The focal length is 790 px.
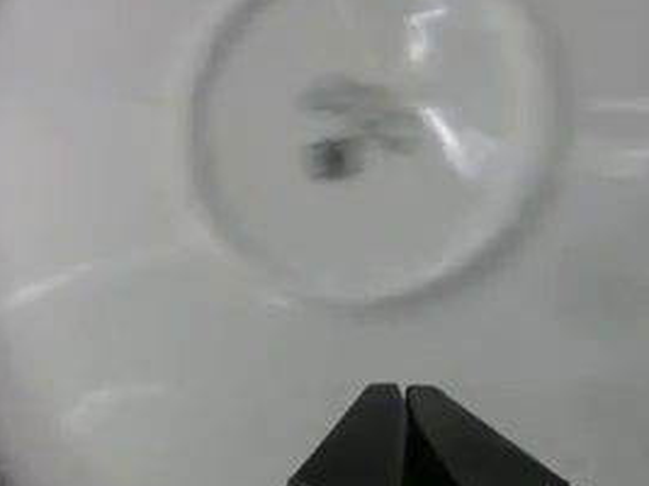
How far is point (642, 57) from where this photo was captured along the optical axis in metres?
0.13

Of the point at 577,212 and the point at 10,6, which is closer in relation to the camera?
the point at 577,212

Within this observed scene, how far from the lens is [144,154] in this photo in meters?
0.15

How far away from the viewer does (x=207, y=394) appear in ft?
0.47

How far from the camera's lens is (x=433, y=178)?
13.8 centimetres

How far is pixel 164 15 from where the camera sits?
0.16 meters

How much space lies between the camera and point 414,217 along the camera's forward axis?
13.8 cm

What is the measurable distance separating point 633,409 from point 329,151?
0.07 meters

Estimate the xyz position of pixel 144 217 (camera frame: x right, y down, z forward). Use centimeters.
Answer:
(-3.4, -0.5, 15.1)

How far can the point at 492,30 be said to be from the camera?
0.460ft

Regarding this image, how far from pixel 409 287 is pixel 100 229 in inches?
2.42

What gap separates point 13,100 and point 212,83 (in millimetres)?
44

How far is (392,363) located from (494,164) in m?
0.04

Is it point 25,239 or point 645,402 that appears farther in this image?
point 25,239

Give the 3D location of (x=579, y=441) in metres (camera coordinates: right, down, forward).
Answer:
(0.041, 0.032, 0.124)

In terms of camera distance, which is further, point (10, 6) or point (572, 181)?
point (10, 6)

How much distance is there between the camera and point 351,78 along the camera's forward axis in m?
0.14

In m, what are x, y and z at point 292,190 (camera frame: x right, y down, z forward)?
(-0.006, -0.009, 0.145)

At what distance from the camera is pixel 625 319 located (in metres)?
0.13

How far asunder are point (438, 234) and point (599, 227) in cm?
2.6
